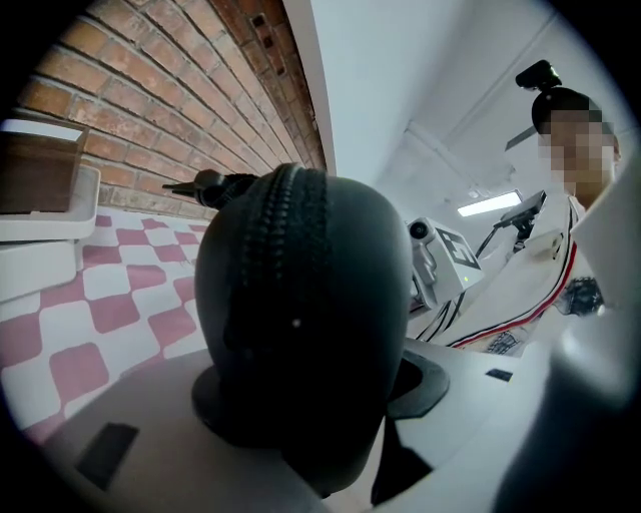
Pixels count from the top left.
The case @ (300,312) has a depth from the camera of 63 mm.
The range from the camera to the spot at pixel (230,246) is 67 mm.
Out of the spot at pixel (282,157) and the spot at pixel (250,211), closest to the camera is the spot at pixel (250,211).
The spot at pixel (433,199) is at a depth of 2559 mm.
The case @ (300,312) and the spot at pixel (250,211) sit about 53 mm from each other.
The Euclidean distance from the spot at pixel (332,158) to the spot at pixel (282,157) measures 341 mm.
